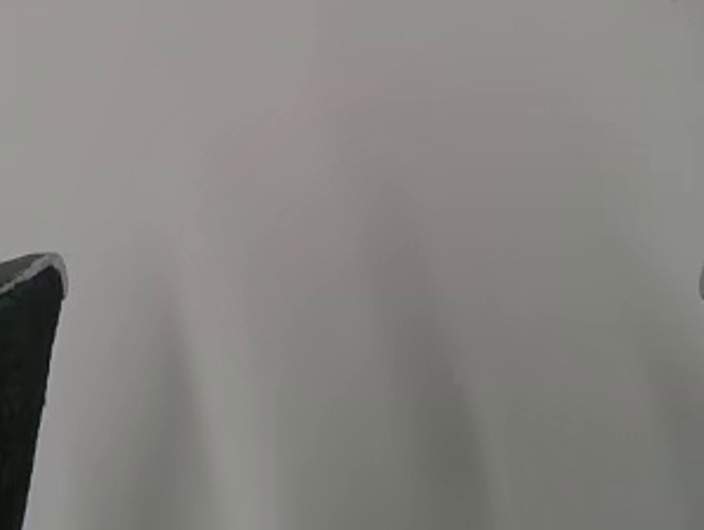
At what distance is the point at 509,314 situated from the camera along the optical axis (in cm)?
14.9

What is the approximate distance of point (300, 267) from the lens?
15.1 cm

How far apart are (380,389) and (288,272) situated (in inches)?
0.93

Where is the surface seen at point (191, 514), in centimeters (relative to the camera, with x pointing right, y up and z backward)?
(-2.4, -3.7, -13.9)

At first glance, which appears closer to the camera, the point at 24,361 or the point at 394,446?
the point at 24,361

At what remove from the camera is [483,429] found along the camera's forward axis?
14.4cm

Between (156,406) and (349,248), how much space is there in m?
0.039

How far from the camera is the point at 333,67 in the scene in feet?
0.533

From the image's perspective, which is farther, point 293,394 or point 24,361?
point 293,394

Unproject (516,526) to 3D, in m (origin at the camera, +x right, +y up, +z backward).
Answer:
(0.023, -0.037, -0.138)

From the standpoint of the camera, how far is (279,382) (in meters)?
0.145

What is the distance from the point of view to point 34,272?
0.295ft

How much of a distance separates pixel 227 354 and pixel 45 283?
2.15 inches

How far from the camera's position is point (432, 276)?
15.1 centimetres

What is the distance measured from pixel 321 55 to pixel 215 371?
5.8cm

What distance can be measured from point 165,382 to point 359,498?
0.034 m

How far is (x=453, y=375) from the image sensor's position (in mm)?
146

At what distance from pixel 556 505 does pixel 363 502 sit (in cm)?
2.8

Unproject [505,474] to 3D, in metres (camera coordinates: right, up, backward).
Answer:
(0.022, -0.031, -0.141)

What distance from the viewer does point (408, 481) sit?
0.465 feet
